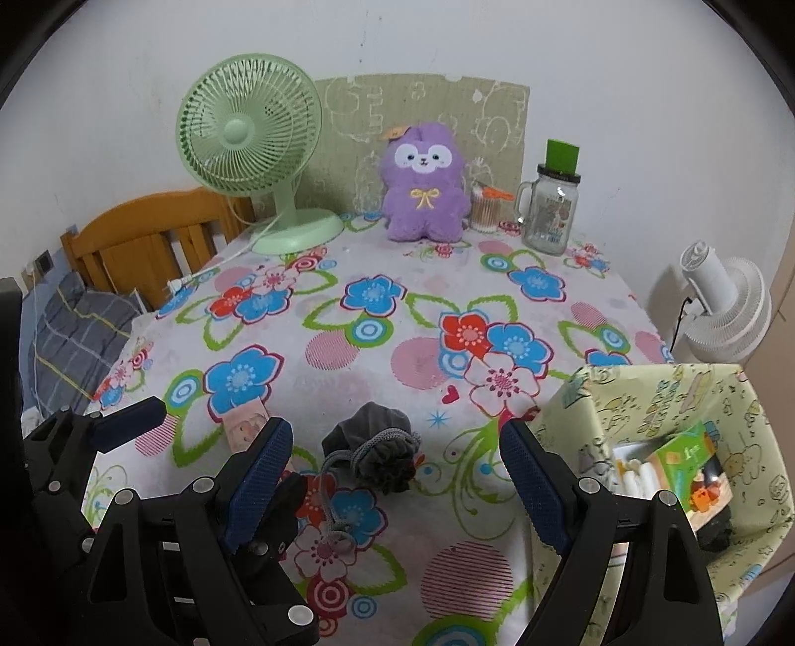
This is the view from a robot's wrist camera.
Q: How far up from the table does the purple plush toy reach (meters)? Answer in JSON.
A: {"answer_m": 0.161}
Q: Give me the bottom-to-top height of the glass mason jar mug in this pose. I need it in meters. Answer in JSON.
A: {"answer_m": 0.126}
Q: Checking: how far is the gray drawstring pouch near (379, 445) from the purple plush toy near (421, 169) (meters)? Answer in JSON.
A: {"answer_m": 0.402}
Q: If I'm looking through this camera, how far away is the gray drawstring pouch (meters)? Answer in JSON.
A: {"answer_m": 0.178}
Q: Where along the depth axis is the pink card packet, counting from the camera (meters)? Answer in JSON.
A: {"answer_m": 0.217}
